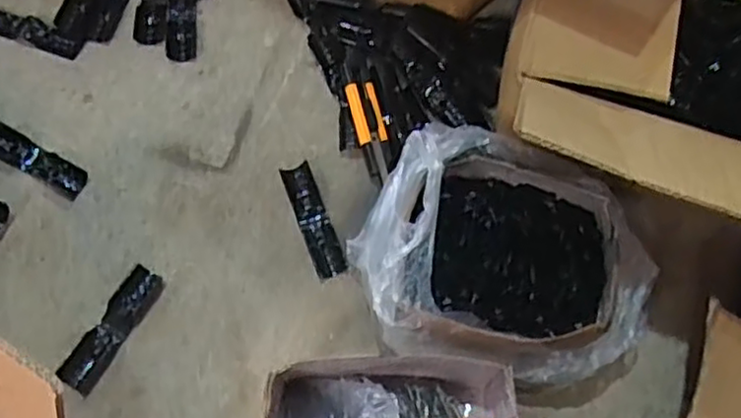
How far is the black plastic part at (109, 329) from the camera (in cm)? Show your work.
Edge pixels: (153, 273), (69, 386)
Physical span ~ 13.8 cm
Apparent span = sqrt((153 - 69)**2 + (386 - 273)**2) = 141 px
Focal length ~ 700 px
Distance = focal length * physical span / apparent span = 700 * 13.8 / 141 = 68.5 cm
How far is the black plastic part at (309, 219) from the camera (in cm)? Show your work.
Edge pixels: (293, 168), (335, 276)
Physical span ~ 12.1 cm
Apparent span = sqrt((335 - 293)**2 + (276 - 168)**2) = 116 px
Distance = focal length * physical span / apparent span = 700 * 12.1 / 116 = 73.0 cm
